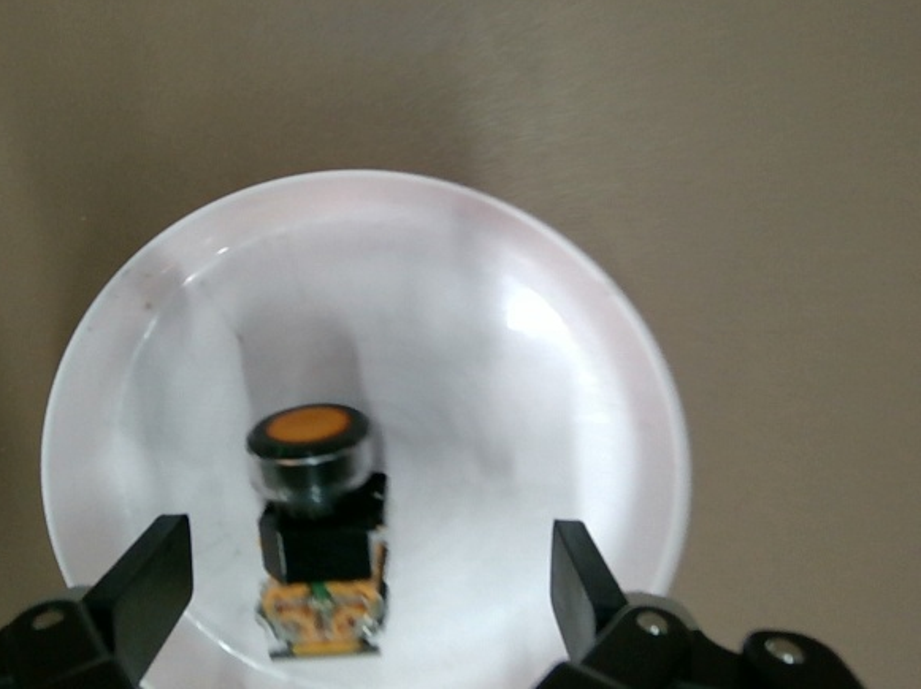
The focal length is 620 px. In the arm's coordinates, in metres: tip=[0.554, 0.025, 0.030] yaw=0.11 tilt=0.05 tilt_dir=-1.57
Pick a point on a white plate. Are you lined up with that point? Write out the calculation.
White plate: at (541, 374)
Where the gripper would land: (377, 534)
Error right in the picture ≈ 0.047 m
Error up in the picture ≈ 0.037 m
Picture right, in the arm's axes = (cos(yaw), sin(yaw)) = (cos(0.11), sin(0.11)) = (0.994, 0.110)
Picture up, in the arm's axes = (-sin(yaw), cos(yaw)) = (-0.110, 0.994)
Move = error right × picture right + error up × picture up = 0.047 × (0.994, 0.110) + 0.037 × (-0.110, 0.994) = (0.043, 0.042) m
Goal = tip + move = (0.554, 0.025) + (0.043, 0.042) = (0.597, 0.067) m
Distance to move = √(0.043² + 0.042²) = 0.060 m
Lined up (within 0.02 m)? 0.060 ≥ 0.02, so no
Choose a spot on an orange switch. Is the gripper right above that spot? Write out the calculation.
Orange switch: at (316, 525)
Where the gripper would land: (377, 534)
Error right in the picture ≈ -0.017 m
Error up in the picture ≈ 0.004 m
Picture right, in the arm's axes = (cos(yaw), sin(yaw)) = (cos(0.11), sin(0.11)) = (0.994, 0.110)
Picture up, in the arm's axes = (-sin(yaw), cos(yaw)) = (-0.110, 0.994)
Move = error right × picture right + error up × picture up = -0.017 × (0.994, 0.110) + 0.004 × (-0.110, 0.994) = (-0.017, 0.002) m
Goal = tip + move = (0.554, 0.025) + (-0.017, 0.002) = (0.537, 0.027) m
Distance to move = √((-0.017)² + 0.002²) = 0.017 m
Lined up (within 0.02 m)? 0.017 < 0.02, so yes
